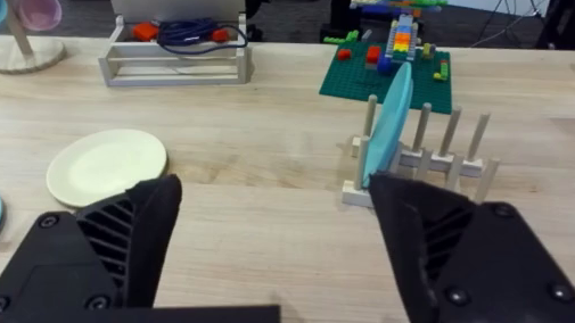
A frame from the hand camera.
[request] closer to camera: the spot at pixel (461, 168) or the spot at pixel (148, 39)?
[reply] The spot at pixel (461, 168).
[request] Of the spot at pixel (335, 295) and the spot at pixel (2, 135), which sits deeper in the scene?
[reply] The spot at pixel (2, 135).
[request] depth of the spot at pixel (555, 247)
Report lengths in m.
[reply] 0.356 m.
[request] Estimate how far from the lens the spot at pixel (469, 126) is. Report lengths in m.
[reply] 0.482 m.
[request] What's the camera depth reading for the spot at pixel (218, 248)? Report lengths in m.
[reply] 0.348 m.
[request] what's the real distance the spot at pixel (469, 126) to the spot at pixel (461, 168)
Report lengths in m.
[reply] 0.088 m.
